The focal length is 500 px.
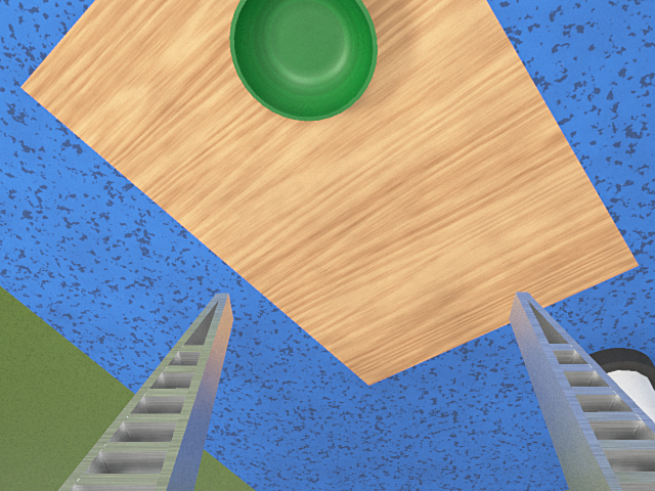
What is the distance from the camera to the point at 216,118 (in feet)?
1.275

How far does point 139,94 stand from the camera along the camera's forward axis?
1.254ft

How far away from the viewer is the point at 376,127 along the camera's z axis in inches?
15.04

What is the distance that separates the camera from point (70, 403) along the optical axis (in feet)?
6.512

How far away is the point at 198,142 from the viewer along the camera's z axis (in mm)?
403

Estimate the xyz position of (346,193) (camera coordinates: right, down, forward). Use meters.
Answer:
(0.016, -0.044, 0.420)

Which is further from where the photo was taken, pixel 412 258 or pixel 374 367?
pixel 374 367

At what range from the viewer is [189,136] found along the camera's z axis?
15.75 inches

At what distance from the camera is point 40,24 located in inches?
14.07

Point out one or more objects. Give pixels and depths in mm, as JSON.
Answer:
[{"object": "bowl", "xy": [304, 54], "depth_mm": 350}]

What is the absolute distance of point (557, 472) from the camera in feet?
2.159

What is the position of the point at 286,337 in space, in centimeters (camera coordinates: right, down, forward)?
(-4.4, 9.8, 53.6)

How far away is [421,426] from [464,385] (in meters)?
0.094

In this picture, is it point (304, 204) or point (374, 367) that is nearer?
point (304, 204)

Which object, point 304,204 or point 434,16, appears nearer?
point 434,16

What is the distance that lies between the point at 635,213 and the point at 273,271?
0.322 metres

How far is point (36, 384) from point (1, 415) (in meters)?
0.320

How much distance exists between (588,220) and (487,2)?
0.204 meters
